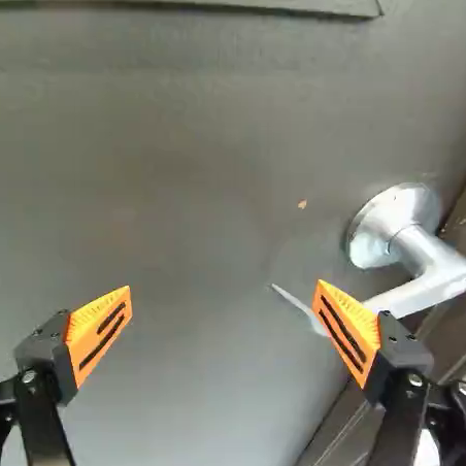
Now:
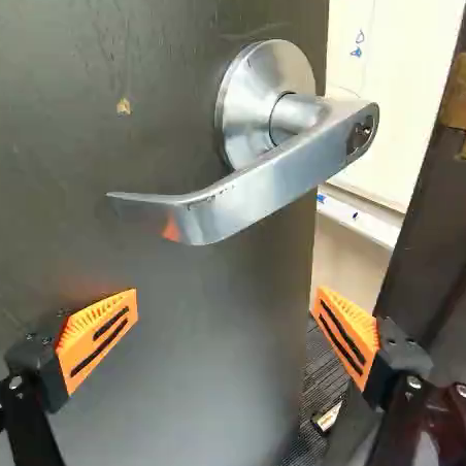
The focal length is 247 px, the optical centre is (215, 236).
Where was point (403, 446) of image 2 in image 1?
on the gripper
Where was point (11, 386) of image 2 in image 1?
on the gripper
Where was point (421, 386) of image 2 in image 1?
on the gripper
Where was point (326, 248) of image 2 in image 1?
hidden
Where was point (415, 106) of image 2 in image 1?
hidden
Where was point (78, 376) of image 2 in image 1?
moved
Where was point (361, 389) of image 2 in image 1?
on the gripper
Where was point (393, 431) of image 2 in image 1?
on the gripper
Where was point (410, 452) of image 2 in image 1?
on the gripper
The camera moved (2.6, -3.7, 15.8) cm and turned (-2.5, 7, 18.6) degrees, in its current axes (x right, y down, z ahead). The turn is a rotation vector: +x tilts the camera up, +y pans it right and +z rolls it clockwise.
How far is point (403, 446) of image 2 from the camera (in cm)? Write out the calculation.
In image 1: it moves with the camera, so can't triangulate
Depth ≈ 8.0 cm
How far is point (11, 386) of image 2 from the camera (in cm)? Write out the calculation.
In image 1: it moves with the camera, so can't triangulate
Depth ≈ 9.9 cm
